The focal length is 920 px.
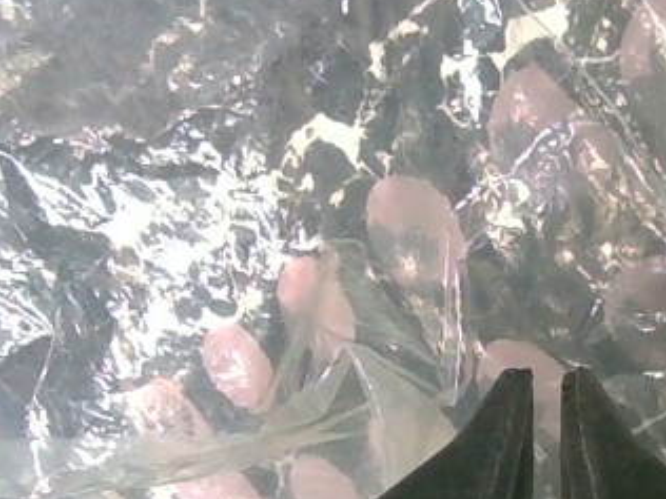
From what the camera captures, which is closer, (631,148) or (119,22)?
(631,148)

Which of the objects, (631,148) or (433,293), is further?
(433,293)

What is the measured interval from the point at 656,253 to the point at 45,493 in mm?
234

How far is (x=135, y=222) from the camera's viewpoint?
9.81 inches

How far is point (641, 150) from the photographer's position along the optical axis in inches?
5.87

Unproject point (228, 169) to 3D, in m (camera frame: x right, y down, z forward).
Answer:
(-0.022, -0.018, 0.222)

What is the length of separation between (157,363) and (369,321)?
85 millimetres

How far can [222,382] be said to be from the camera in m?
0.25

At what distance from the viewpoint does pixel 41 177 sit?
262mm

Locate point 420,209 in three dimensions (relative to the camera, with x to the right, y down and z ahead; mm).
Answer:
(18, -8, 186)

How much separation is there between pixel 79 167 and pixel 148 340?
4.9cm

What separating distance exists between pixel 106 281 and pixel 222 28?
0.09 m

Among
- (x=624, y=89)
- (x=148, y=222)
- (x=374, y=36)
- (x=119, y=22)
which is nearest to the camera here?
(x=624, y=89)

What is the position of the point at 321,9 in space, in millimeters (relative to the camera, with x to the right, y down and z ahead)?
(-1, -48, 188)

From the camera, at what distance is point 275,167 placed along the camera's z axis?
213mm

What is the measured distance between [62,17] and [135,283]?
0.225ft

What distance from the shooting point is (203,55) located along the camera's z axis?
21.3cm

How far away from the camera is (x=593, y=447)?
0.10m

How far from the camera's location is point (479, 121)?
0.558ft

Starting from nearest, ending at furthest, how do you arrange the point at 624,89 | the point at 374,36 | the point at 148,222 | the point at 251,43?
the point at 624,89 < the point at 374,36 < the point at 251,43 < the point at 148,222

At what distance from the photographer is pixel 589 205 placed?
158 millimetres

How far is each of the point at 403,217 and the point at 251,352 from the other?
68 millimetres

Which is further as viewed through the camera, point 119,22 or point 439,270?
point 119,22
